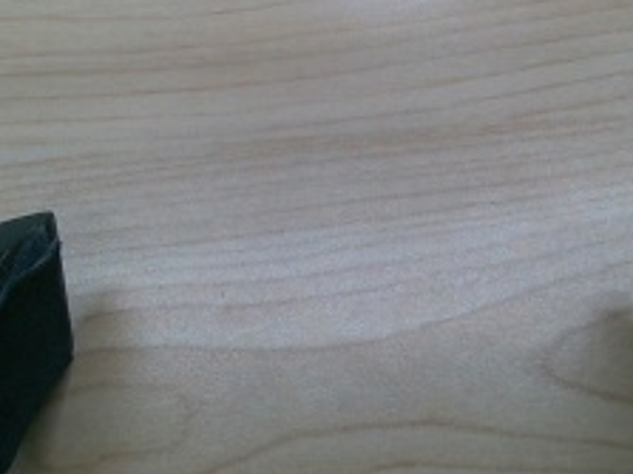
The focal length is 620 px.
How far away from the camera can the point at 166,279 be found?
0.347 ft

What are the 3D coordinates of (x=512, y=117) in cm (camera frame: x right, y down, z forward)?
(3.8, -2.3, 12.0)

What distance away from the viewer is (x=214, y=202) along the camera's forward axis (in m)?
0.11

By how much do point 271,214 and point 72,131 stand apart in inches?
1.67

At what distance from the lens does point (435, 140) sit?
4.62 inches

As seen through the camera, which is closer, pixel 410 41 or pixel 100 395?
pixel 100 395

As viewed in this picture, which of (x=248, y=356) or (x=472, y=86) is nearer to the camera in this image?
(x=248, y=356)

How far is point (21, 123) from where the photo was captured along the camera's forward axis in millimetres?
118

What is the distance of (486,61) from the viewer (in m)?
0.12

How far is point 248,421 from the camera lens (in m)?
0.10

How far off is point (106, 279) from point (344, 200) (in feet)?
0.14

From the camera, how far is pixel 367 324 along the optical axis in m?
0.10

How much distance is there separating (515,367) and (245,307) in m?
0.04

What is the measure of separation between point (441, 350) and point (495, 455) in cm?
1.8

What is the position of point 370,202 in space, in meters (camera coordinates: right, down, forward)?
(0.010, -0.006, 0.112)

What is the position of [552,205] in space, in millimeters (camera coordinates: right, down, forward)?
(43, -6, 112)

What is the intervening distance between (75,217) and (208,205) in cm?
2.4

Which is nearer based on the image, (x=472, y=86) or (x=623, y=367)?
(x=623, y=367)

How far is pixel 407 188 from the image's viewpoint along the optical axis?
11.3cm

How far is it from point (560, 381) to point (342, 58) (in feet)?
0.24

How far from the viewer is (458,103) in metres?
0.12
